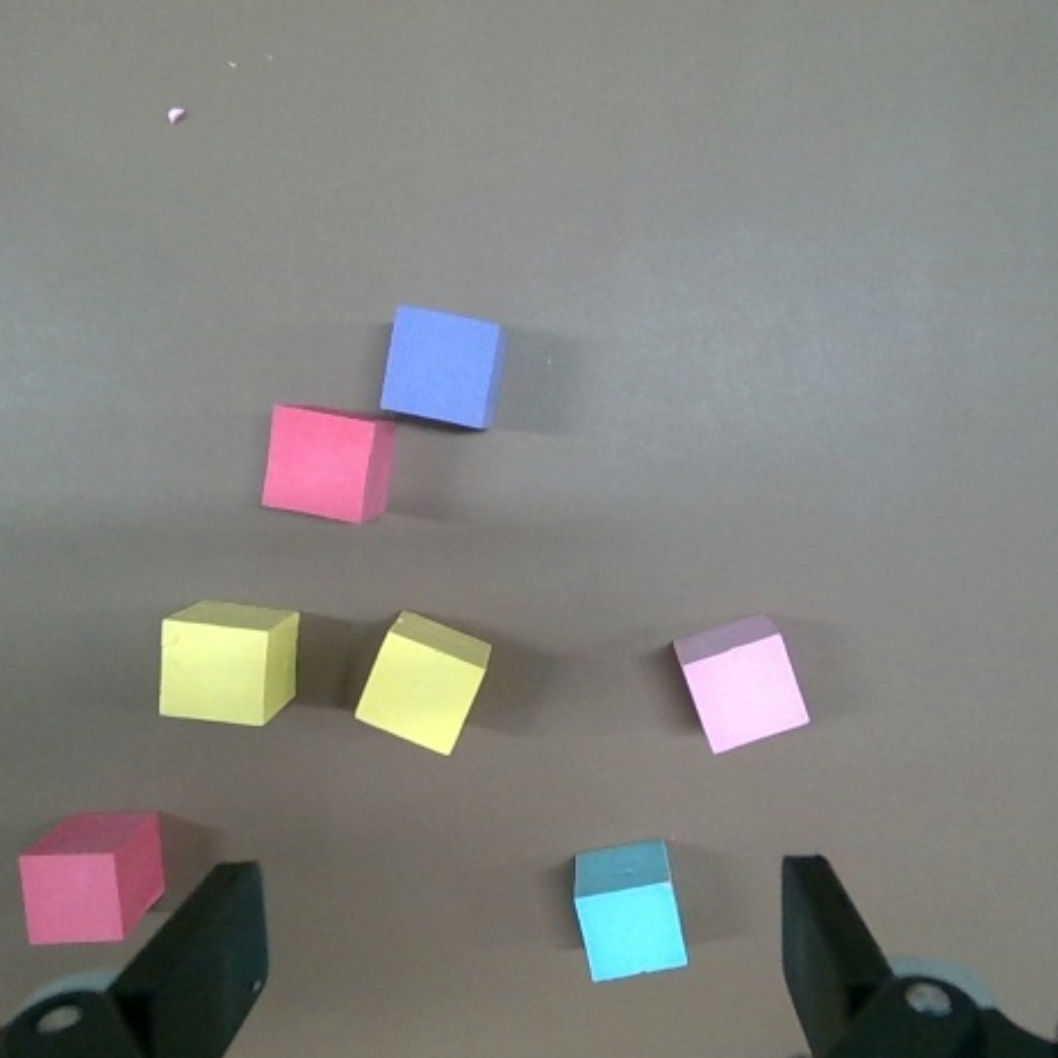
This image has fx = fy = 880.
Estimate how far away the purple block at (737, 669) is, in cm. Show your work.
Physical size ≈ 7.4 cm
Edge pixels: (723, 625), (760, 738)
Size in pixels = √((760 − 723)² + (738 − 625)²) = 119 px
Depth = focal length × physical size / size in pixels = 880 × 7.4 / 119 = 54.7 cm
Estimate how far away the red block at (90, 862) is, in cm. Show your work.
Physical size ≈ 8.2 cm
Edge pixels: (88, 813), (94, 940)
Size in pixels = √((94 − 88)² + (940 − 813)²) = 127 px
Depth = focal length × physical size / size in pixels = 880 × 8.2 / 127 = 56.8 cm
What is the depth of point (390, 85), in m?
0.534
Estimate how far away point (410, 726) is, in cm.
53.0
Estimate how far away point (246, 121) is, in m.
0.537
